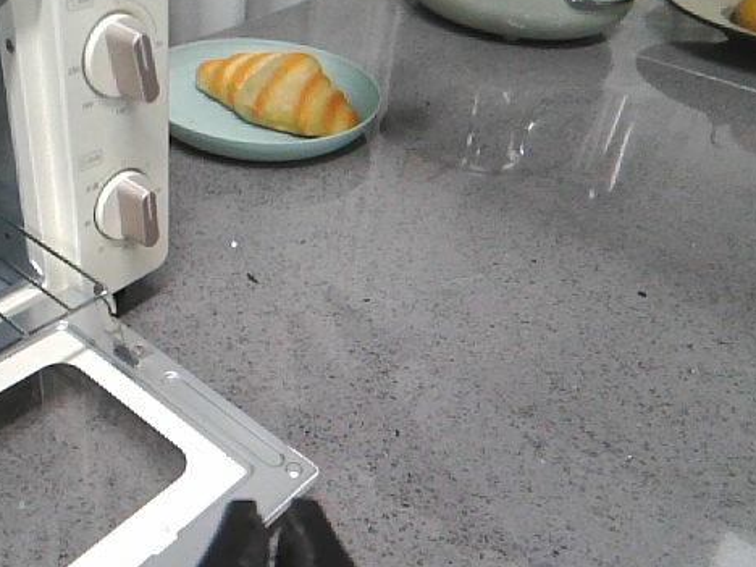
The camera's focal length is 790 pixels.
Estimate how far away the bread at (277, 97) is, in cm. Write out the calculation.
Actual size ≈ 6.3 cm
Endpoints: (277, 52), (277, 128)
Size in pixels = 128 - 52 = 76 px
Depth = focal length · actual size / size in pixels = 790 · 6.3 / 76 = 65.5 cm
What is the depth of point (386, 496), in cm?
36.6
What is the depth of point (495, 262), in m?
0.519
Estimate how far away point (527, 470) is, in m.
0.384
